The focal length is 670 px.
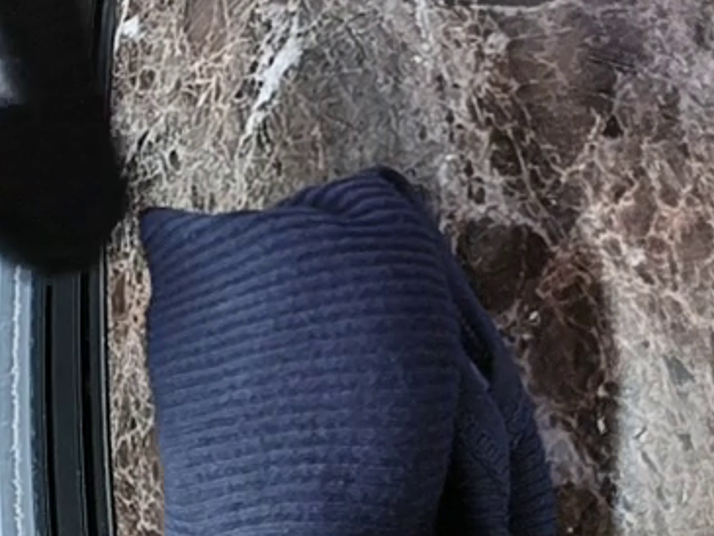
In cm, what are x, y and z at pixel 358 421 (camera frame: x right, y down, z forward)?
(0.0, 1.8, 7.6)

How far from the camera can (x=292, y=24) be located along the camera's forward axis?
0.16 m

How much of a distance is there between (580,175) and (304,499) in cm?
6.6

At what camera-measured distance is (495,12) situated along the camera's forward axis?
4.66 inches

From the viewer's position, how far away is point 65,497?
0.20m

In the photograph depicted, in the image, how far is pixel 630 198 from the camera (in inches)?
3.82

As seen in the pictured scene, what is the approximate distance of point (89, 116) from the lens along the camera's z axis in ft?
0.20

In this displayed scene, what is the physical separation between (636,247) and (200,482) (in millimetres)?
71

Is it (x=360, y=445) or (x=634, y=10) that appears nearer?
(x=360, y=445)

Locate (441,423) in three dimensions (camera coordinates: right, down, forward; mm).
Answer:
(10, 19, 80)

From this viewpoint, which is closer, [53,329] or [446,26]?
[446,26]

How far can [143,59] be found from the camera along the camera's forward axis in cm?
20.6

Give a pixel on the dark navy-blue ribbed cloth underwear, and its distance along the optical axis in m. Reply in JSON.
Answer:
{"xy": [321, 396], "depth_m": 0.077}

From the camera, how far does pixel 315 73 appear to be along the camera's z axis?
14.9cm

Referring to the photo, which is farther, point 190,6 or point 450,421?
point 190,6

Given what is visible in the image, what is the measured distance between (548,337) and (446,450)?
30 millimetres

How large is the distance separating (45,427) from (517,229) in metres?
0.18

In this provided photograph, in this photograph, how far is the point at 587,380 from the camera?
9.7 cm
